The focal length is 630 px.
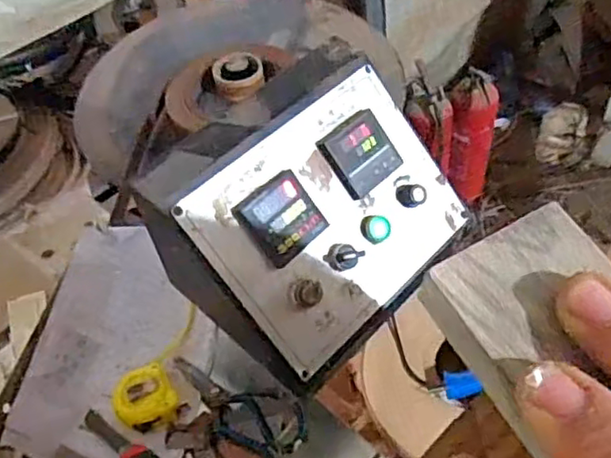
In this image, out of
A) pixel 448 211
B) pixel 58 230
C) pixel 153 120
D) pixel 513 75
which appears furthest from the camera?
pixel 513 75

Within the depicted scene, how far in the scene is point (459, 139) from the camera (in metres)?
1.75

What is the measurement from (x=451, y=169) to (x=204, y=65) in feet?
2.93

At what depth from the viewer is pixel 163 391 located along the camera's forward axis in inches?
28.70

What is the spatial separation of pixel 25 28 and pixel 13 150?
72.2 centimetres

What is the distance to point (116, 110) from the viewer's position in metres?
1.11

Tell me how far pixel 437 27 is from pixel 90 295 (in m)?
1.28

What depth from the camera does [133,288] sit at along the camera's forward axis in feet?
2.77

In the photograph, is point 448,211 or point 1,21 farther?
point 1,21

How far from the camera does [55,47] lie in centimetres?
168.9

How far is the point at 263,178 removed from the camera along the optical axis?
2.038 feet

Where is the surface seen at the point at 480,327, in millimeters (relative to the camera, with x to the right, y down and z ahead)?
(43, 24, 153)

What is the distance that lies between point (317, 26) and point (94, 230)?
0.63m

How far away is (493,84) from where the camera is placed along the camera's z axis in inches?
63.86

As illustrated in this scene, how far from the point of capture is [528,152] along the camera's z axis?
208.2cm

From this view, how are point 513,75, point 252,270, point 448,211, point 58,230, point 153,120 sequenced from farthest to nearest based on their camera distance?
point 513,75 → point 153,120 → point 58,230 → point 448,211 → point 252,270

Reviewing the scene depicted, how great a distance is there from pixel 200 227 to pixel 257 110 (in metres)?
0.14

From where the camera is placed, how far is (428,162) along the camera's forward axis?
0.71 m

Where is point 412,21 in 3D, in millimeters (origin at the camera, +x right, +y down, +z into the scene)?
(279, -540, 1633)

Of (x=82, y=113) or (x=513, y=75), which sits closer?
(x=82, y=113)

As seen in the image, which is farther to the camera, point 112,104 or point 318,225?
point 112,104

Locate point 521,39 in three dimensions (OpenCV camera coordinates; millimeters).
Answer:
(720, -634, 2072)

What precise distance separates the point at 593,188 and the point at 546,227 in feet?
6.51
